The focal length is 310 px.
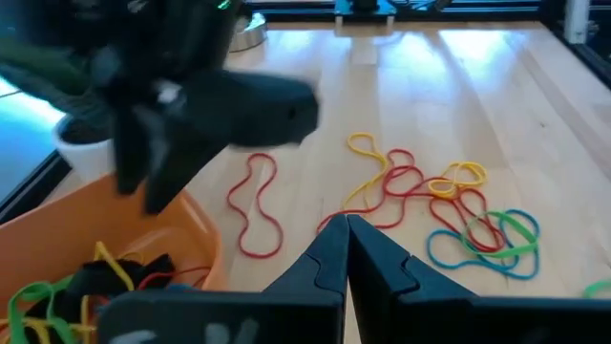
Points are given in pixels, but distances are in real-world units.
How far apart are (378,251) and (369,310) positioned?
0.047 feet

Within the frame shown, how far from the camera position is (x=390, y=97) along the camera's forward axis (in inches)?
17.87

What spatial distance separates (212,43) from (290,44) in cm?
47.3

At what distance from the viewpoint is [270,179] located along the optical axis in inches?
13.82

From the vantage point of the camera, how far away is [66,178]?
36.8 centimetres

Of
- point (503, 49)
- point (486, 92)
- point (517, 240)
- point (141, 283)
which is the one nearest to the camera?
point (141, 283)

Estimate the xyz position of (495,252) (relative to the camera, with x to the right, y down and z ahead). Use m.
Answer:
(0.167, 0.069, 0.273)

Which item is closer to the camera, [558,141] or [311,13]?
[558,141]

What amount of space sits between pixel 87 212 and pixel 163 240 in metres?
0.069

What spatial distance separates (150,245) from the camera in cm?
29.4

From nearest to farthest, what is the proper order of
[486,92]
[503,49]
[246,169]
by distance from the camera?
1. [246,169]
2. [486,92]
3. [503,49]

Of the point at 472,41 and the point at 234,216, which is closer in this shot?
the point at 234,216

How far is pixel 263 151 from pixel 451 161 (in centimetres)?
22.3

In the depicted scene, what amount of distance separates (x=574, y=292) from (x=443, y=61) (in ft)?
1.316

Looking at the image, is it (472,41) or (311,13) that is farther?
(311,13)

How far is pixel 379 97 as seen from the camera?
45.5 cm

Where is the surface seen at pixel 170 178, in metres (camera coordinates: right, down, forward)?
(-0.082, 0.002, 0.184)

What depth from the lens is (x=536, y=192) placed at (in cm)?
32.1

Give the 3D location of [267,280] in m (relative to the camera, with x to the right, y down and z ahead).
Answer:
(-0.035, 0.091, 0.268)

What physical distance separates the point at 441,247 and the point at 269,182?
18.7 cm

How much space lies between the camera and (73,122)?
32.3 centimetres

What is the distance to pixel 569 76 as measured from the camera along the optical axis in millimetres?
473

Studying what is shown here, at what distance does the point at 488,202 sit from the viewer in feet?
1.032
